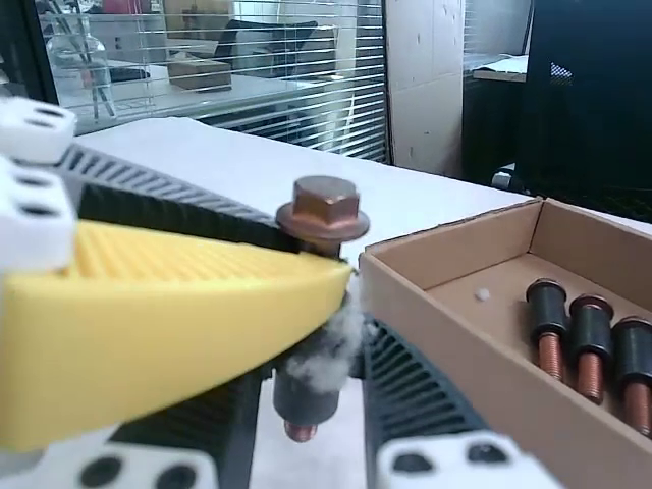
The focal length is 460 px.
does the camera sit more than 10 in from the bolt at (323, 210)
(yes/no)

no

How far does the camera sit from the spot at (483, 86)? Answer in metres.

~1.648 m

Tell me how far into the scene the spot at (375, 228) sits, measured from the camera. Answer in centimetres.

~39.3 cm

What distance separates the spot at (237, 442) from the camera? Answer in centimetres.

~8.7 cm

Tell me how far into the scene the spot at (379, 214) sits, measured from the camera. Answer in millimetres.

~420 mm

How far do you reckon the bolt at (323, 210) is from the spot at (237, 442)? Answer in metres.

~0.056 m

